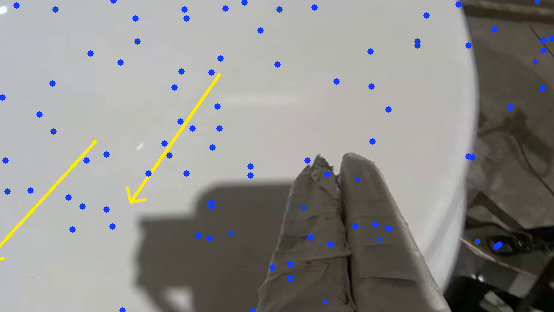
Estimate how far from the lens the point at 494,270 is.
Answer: approx. 641 mm
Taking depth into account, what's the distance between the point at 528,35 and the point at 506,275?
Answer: approx. 525 mm
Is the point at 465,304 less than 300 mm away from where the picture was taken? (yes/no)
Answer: no
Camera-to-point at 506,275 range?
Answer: approx. 636 mm
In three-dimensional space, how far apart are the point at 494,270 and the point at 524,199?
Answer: approx. 330 mm
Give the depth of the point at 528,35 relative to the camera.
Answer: approx. 946 mm
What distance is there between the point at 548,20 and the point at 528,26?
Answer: approx. 39 mm
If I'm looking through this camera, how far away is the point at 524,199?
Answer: approx. 911 mm
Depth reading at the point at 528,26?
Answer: approx. 948 mm
